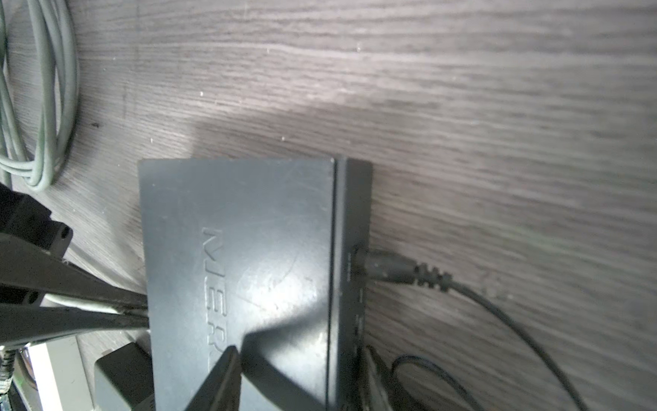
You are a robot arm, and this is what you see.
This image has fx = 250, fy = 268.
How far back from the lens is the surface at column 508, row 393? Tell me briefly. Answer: Roughly 8 centimetres from the viewpoint.
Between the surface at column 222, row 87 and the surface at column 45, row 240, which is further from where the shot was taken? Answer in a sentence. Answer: The surface at column 45, row 240 is farther.
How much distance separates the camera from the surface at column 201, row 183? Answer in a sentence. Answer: The surface at column 201, row 183 sits about 9 centimetres away.
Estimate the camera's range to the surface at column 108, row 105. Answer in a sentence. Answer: The camera is 16 centimetres from the surface at column 108, row 105.
